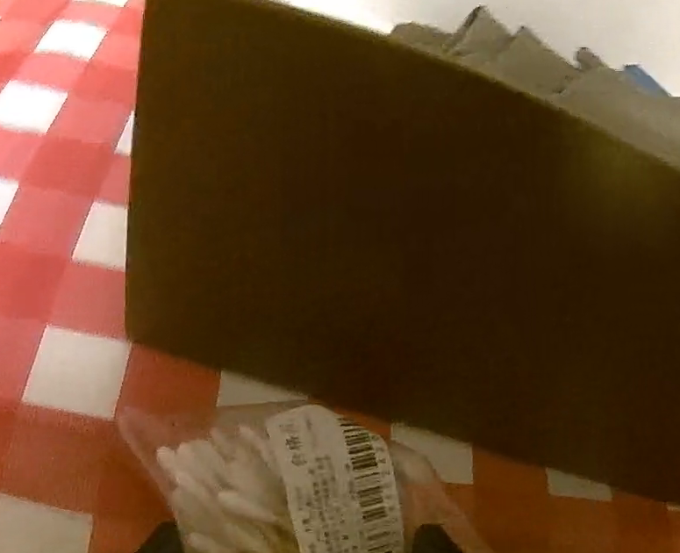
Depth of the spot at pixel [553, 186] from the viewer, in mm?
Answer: 119 millimetres
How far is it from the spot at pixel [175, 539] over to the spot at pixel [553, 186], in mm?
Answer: 101 millimetres
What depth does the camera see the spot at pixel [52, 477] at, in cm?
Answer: 15.7 centimetres
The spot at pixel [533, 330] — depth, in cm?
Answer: 15.2 centimetres
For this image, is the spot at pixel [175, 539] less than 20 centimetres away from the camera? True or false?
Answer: True
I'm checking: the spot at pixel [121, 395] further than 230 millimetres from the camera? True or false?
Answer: False
